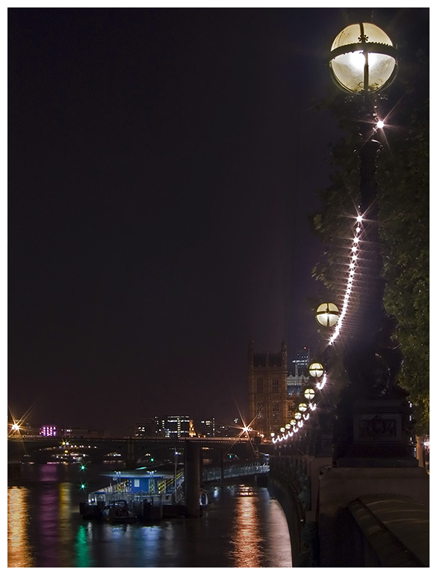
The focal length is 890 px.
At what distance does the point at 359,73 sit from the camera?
659 cm

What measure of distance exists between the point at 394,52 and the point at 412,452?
3584mm

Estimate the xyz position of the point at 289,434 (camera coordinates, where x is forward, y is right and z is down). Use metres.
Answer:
(62.66, 5.00, 10.35)

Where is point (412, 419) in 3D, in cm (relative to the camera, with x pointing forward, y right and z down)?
(916, 200, 136)

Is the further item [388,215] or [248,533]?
[248,533]

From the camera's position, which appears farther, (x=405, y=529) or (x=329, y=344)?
(x=329, y=344)

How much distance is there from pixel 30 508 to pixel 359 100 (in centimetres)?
7797

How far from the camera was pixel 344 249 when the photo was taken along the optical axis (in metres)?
20.7

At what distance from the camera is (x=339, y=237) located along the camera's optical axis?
20.8 metres

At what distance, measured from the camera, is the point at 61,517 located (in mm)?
71312

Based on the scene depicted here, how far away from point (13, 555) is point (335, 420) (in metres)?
43.0

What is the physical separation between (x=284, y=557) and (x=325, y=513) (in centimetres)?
3597

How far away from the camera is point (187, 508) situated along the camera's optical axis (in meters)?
70.8

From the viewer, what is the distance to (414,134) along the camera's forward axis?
53.0ft

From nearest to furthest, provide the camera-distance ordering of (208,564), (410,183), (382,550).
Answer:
(382,550) < (410,183) < (208,564)

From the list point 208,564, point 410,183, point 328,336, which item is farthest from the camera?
point 208,564

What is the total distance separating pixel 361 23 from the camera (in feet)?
22.1

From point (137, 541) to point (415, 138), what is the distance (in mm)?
45625

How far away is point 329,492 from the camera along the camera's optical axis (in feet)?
25.4

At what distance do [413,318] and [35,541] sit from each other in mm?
42473

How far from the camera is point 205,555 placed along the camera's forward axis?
48.0 meters

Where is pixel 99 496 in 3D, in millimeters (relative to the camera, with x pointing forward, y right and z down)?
(76188, -10179, 17957)

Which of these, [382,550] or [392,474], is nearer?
[382,550]
